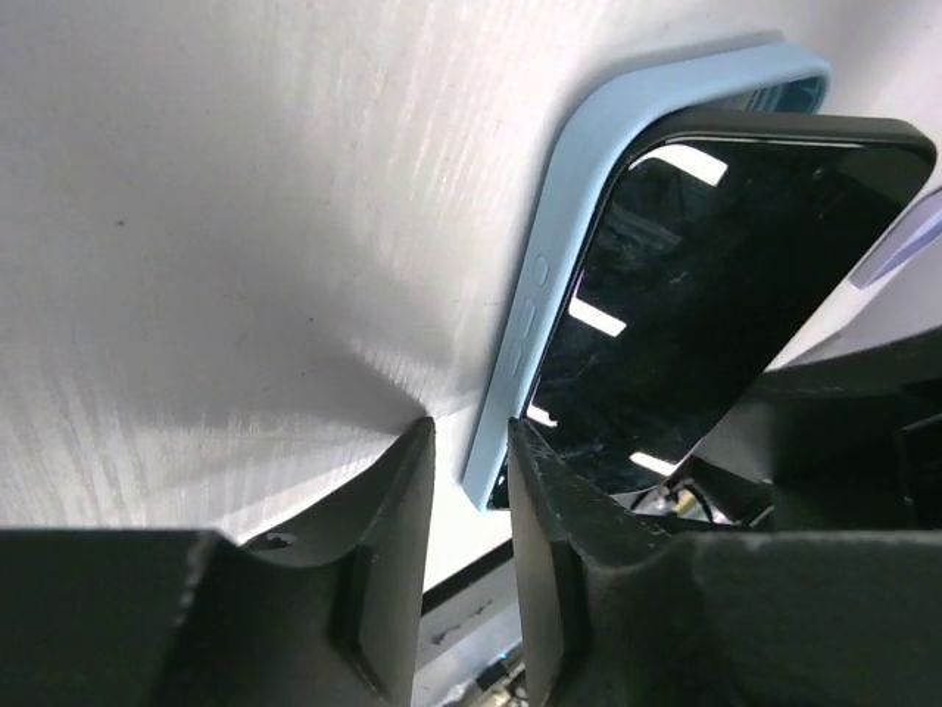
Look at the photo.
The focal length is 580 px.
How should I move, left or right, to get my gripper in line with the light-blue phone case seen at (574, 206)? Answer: Right.
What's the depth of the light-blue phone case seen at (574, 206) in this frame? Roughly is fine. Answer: 0.10 m.
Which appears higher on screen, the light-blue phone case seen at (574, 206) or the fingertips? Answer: The light-blue phone case seen at (574, 206).
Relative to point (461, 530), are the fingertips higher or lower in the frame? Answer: Higher.
